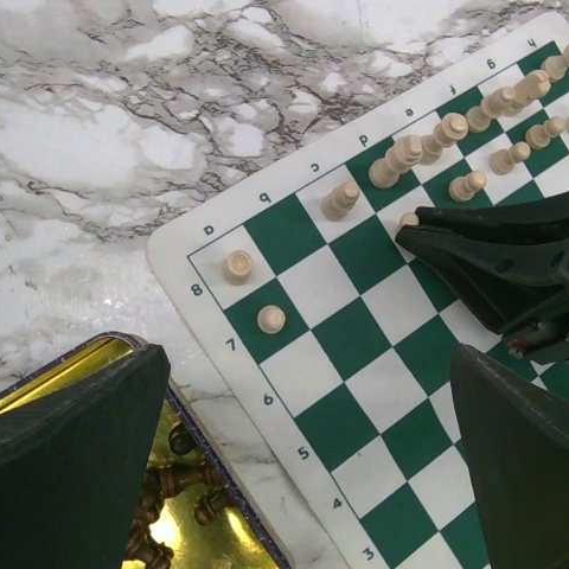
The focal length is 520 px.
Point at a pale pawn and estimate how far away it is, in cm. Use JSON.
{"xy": [513, 154], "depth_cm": 32.1}
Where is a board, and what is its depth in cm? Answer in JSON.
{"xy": [339, 382], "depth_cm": 30.5}
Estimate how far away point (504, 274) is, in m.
0.231
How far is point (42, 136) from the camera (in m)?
0.282
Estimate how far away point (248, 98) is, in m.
0.310
